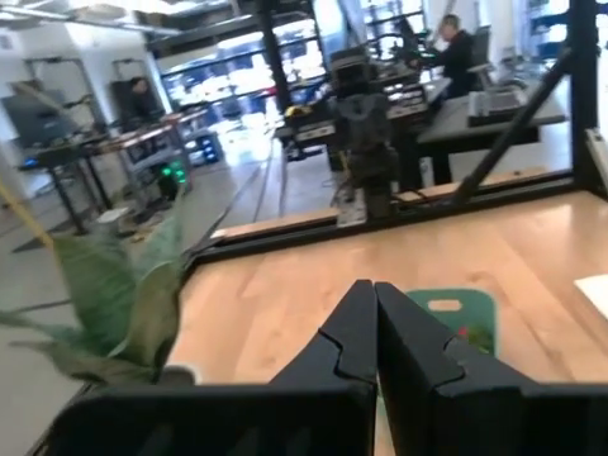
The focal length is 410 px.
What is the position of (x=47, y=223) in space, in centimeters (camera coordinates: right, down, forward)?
(-279.3, -4.7, 472.7)

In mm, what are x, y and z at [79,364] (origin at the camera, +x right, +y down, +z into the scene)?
(-160, 98, 306)

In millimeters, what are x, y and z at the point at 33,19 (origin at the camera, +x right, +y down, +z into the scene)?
(-3008, -2332, 4863)

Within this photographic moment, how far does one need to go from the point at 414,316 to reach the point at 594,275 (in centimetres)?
50.0

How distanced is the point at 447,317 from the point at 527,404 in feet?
1.345

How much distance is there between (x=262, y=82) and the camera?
17.351 feet

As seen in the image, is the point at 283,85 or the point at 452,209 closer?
the point at 452,209

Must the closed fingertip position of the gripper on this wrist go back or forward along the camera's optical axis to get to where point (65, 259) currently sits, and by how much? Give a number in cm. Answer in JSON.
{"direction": "forward", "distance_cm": 16.7}

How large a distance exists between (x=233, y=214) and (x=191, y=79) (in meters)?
2.382

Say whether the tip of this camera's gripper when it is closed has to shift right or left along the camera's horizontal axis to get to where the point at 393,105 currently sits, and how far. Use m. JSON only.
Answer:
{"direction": "right", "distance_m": 0.101}

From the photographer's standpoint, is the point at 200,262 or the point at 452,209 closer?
the point at 452,209

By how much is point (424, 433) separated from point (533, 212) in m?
0.691

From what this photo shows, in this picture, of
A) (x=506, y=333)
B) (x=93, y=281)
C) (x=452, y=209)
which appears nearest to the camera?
(x=93, y=281)

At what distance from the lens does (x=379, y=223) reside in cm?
74.4

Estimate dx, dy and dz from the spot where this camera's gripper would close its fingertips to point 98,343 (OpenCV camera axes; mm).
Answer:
(-174, 67, 213)

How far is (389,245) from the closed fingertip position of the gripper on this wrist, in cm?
58.4

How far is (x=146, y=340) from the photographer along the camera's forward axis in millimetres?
315

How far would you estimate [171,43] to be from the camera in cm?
521.0

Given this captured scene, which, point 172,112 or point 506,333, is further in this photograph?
point 172,112

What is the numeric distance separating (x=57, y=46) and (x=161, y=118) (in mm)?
1340

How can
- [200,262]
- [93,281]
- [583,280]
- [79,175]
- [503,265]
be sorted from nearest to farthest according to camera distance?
[93,281]
[583,280]
[503,265]
[200,262]
[79,175]

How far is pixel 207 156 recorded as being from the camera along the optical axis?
5430mm

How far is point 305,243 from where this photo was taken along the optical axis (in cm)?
77.2

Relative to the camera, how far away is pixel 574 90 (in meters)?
0.629

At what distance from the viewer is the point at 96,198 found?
15.347 ft

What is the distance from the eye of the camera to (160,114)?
5.213 m

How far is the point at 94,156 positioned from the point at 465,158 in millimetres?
4523
